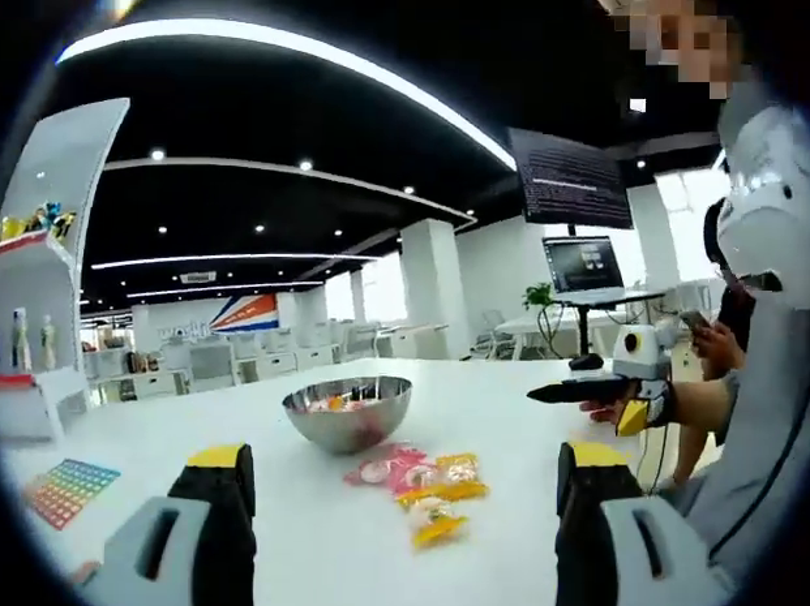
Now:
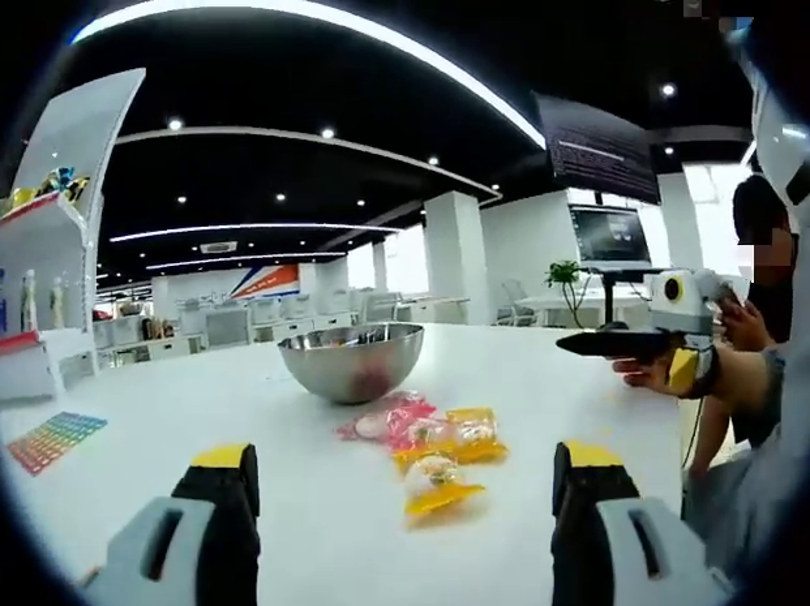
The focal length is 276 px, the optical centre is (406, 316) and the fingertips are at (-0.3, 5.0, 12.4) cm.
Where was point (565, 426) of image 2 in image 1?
[540, 462]
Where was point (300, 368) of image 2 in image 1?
[306, 426]
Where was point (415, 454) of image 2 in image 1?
[413, 496]
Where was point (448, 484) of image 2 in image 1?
[441, 518]
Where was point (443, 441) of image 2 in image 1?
[435, 484]
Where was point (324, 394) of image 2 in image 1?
[327, 446]
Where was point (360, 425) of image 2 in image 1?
[365, 473]
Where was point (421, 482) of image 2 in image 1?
[421, 519]
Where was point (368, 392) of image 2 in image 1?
[366, 443]
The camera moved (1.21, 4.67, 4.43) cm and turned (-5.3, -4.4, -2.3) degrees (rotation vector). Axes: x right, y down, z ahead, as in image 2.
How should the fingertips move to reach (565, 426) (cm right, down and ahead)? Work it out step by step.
Same point in image 1: (540, 462)
Lens distortion: too large to triangulate
Estimated depth ≈ 22.0 cm
Right of the camera ≈ 15.5 cm
Down from the camera ≈ 10.7 cm
Offset = (right, down, depth) − fingertips = (15.5, 10.7, 22.0) − (-0.3, 5.0, 12.4) = (15.8, 5.7, 9.6) cm
If I closed now, would that point be between the fingertips? no
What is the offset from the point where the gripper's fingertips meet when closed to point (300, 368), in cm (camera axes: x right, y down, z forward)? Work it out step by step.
Same point in image 1: (306, 426)
Lens distortion: too large to triangulate
Estimated depth ≈ 28.9 cm
Right of the camera ≈ -11.8 cm
Down from the camera ≈ 5.8 cm
Offset = (right, down, depth) − fingertips = (-11.8, 5.8, 28.9) − (-0.3, 5.0, 12.4) = (-11.5, 0.8, 16.5) cm
If I closed now, would that point be between the fingertips? no
